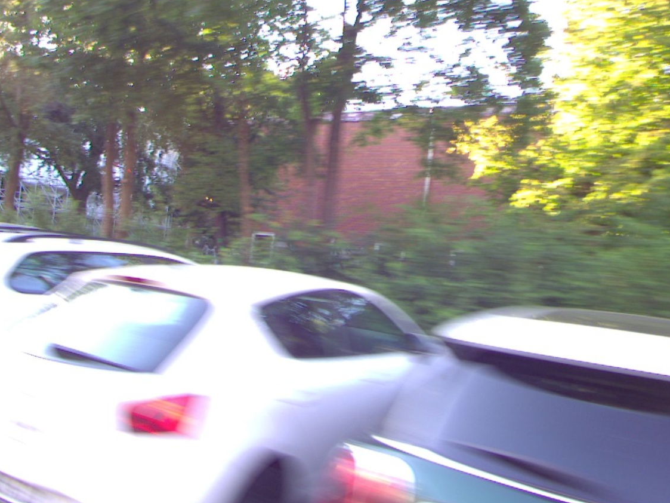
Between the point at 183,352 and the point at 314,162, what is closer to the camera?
the point at 183,352

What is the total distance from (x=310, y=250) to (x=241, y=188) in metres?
2.99

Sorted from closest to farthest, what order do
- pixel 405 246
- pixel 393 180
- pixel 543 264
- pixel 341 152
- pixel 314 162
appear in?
pixel 543 264 → pixel 405 246 → pixel 314 162 → pixel 341 152 → pixel 393 180

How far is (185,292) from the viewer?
2831 mm

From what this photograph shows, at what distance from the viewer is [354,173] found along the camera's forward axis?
93.1 ft

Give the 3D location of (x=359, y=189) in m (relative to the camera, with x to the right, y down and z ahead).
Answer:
(1.15, -2.81, 28.16)

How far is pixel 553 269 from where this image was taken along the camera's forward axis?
642 centimetres

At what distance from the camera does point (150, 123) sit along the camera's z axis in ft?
34.5

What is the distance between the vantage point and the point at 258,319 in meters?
2.86

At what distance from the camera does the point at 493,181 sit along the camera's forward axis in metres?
21.1

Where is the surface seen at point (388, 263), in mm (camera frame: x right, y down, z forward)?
(718, 154, 7993)

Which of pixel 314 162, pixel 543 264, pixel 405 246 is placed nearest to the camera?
pixel 543 264

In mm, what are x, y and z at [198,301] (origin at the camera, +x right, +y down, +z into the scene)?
(-626, 222, 2706)

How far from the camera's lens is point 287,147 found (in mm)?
11184

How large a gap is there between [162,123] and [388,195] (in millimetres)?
17814

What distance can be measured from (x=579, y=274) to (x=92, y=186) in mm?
23592

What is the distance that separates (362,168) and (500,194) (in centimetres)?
794

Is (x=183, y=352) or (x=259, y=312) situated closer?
(x=259, y=312)

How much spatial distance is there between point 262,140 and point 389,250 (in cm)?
389

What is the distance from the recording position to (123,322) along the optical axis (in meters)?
2.70

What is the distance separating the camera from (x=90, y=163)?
2651 centimetres

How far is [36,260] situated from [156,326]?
250cm

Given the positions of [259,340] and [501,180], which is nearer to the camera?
[259,340]
